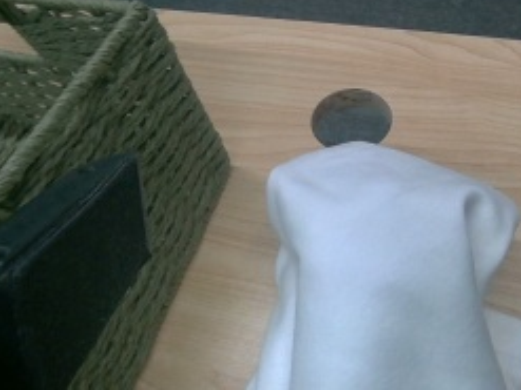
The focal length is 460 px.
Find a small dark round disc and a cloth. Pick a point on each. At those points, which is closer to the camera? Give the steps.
Small dark round disc: at (351, 114), depth ~ 29.2 cm
Cloth: at (389, 275), depth ~ 15.0 cm
Depths: 15.0 < 29.2
Closer to the camera: cloth
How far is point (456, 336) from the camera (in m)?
0.144
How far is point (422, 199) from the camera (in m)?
0.164
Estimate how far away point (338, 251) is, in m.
0.160
